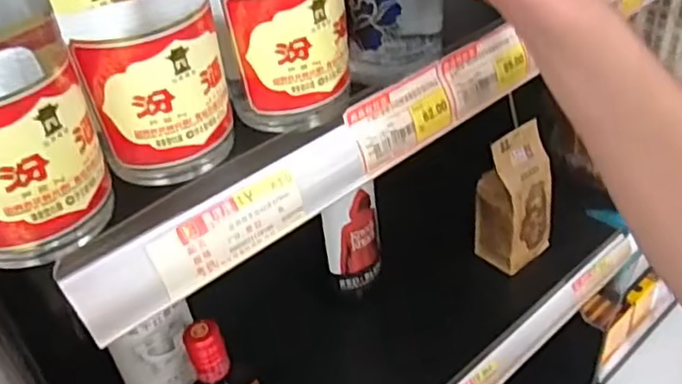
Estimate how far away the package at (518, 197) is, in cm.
65.8
